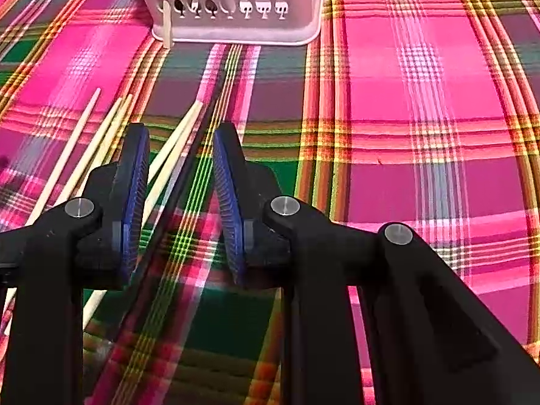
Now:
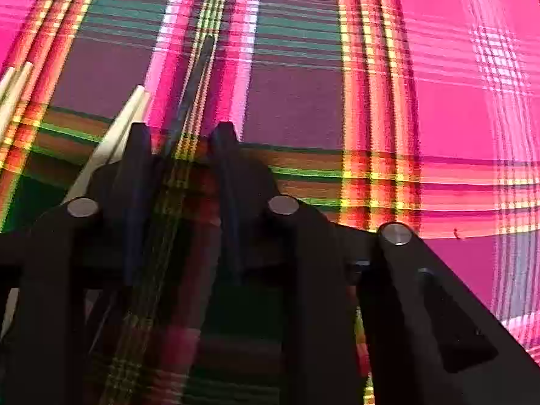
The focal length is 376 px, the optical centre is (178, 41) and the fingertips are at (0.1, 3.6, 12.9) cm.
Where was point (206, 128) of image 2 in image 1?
[228, 117]
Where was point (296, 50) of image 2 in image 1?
[279, 74]
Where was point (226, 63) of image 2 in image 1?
[239, 85]
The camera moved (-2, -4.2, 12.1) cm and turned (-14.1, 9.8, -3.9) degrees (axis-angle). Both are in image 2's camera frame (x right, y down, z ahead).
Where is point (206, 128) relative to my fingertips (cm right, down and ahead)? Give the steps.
In image 1: (228, 117)
Lens distortion: small
Without the rotation = (228, 117) rotated by (14.1, -9.8, 3.9) degrees = (161, 24)
Parallax in y = 24 - 128 = -104 px
Pixels from centre = 24 - 41 = -17 px
Depth = (focal length * move down - pixels from centre * move ahead) / parallax = (376 * (-4.2) - (-17) * 12.1) / (-104) = (-1579.2 - (-205.7)) / (-104) = -1373.5 / (-104) = 13.2 cm
Right of the camera = (x - centre x) * depth / focal length = (206 - 178) * 13.2 / 376 = 1.0 cm
Down from the camera = (y - centre y) * depth / focal length = (128 - 41) * 13.2 / 376 = 3.1 cm
From the fingertips = (right, down, depth) - fingertips = (1.0, 3.1, 13.2) - (0.1, 3.6, 12.9) = (0.9, -0.5, 0.3) cm
If I closed now, would that point be between the fingertips? yes
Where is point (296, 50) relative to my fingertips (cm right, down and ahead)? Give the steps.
In image 1: (279, 74)
Lens distortion: small
Without the rotation = (279, 74) rotated by (14.1, -9.8, 3.9) degrees = (213, -14)
Parallax in x = 213 - 296 = -83 px
Pixels from centre = 213 - 178 = 35 px
Depth = (focal length * move right - pixels from centre * move ahead) / parallax = (376 * (-2) - 35 * 12.1) / (-83) = (-752 - 423.5) / (-83) = -1175.5 / (-83) = 14.2 cm
Right of the camera = (x - centre x) * depth / focal length = (296 - 178) * 14.2 / 376 = 4.5 cm
Down from the camera = (y - centre y) * depth / focal length = (50 - 41) * 14.2 / 376 = 0.3 cm
From the fingertips = (right, down, depth) - fingertips = (4.5, 0.3, 14.2) - (0.1, 3.6, 12.9) = (4.4, -3.3, 1.3) cm
If I closed now, would that point be between the fingertips? no
